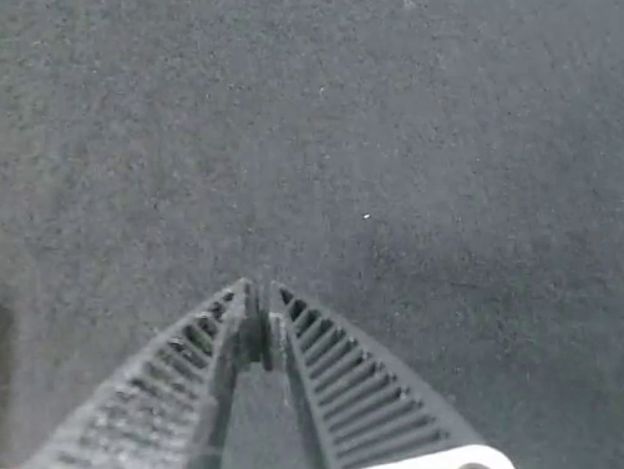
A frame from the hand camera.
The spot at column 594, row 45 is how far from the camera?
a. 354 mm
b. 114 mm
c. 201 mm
c
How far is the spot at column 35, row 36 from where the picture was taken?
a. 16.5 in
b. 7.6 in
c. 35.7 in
b
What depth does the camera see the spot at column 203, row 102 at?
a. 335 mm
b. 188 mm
b
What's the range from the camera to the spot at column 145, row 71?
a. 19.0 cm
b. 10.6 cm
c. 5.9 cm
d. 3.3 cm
a
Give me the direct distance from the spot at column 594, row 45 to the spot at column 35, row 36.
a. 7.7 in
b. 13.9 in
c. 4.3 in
a
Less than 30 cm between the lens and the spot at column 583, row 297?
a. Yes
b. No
a
